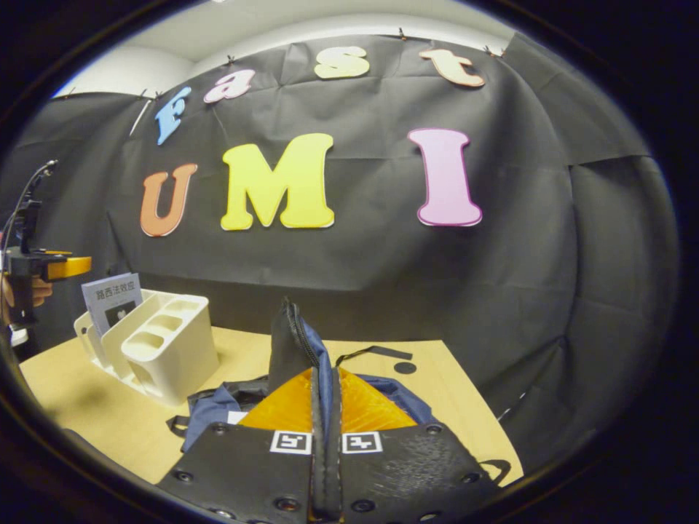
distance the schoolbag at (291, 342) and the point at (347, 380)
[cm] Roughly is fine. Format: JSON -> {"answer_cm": 6}
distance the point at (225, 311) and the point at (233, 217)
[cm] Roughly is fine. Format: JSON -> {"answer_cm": 34}
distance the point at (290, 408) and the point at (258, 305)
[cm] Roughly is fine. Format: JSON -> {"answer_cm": 63}
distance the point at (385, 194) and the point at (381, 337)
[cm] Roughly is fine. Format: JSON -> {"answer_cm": 44}
